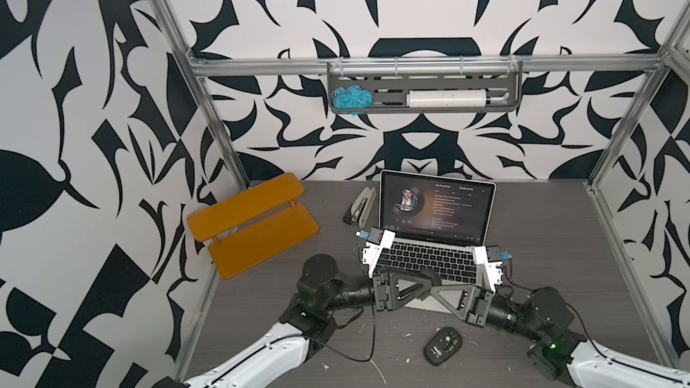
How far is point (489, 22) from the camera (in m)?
0.876
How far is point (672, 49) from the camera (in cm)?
88.9
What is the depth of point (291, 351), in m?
0.556
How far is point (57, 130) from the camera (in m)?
0.598
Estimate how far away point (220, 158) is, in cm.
113.4
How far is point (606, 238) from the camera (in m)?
1.087
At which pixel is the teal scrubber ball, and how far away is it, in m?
(355, 98), 0.920 m
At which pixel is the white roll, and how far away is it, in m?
(448, 98), 0.909 m
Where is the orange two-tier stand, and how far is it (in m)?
(246, 226), 1.091 m
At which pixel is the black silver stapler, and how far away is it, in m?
(360, 211), 1.103 m
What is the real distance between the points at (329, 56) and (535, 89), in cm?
54.8
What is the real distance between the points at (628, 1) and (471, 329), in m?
0.838
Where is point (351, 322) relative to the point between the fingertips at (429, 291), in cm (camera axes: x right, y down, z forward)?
-14.2, 5.9, 0.7
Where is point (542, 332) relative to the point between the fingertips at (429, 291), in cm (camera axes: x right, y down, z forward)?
17.9, 5.2, -7.3
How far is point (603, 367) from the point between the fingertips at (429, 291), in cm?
29.1
